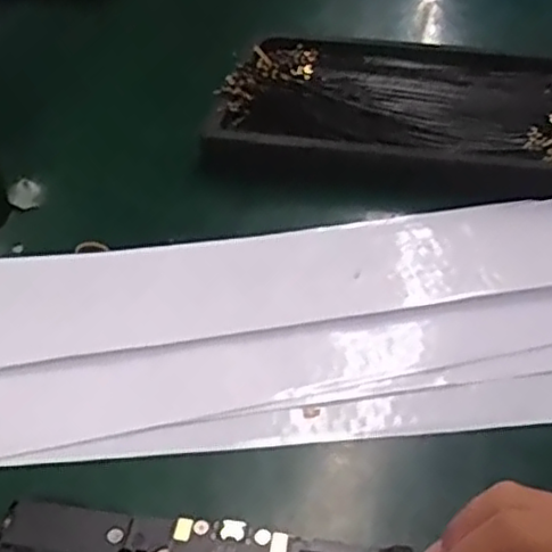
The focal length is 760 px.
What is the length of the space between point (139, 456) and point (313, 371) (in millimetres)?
80

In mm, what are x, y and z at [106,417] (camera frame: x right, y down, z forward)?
(-69, 57, 311)

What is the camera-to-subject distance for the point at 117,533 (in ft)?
0.79

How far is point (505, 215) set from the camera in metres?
0.42

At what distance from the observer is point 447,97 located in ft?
1.60

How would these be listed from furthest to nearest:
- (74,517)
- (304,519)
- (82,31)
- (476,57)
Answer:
(82,31) → (476,57) → (304,519) → (74,517)

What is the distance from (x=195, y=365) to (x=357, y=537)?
0.10 meters

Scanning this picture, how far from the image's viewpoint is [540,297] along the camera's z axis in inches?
14.04

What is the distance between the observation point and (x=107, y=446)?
30.2cm

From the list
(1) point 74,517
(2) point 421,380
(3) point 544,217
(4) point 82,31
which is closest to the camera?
(1) point 74,517

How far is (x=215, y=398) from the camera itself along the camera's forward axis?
31.6 centimetres

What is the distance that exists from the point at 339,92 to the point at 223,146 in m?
0.10

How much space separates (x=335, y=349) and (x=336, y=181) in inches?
5.15

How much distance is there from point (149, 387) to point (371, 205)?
18.1 centimetres

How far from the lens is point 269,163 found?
1.400ft

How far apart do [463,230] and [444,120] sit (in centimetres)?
8.1

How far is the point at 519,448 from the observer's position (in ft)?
0.99

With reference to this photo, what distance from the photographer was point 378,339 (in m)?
0.34

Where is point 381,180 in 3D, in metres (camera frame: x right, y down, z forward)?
(0.060, -0.055, 0.433)

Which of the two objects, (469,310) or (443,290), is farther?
(443,290)

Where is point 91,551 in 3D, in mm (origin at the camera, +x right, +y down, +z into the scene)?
(-57, 85, 238)

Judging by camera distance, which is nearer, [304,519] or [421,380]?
[304,519]

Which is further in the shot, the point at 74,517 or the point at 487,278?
the point at 487,278
